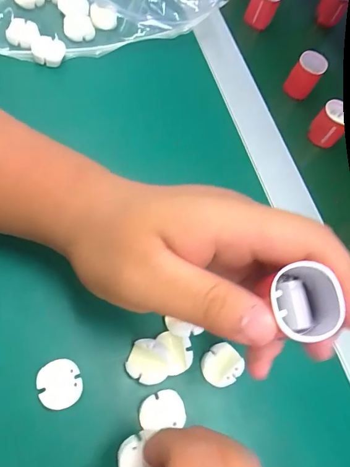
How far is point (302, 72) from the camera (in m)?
0.360
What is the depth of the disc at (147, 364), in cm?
23.2
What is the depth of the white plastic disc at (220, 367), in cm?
24.4
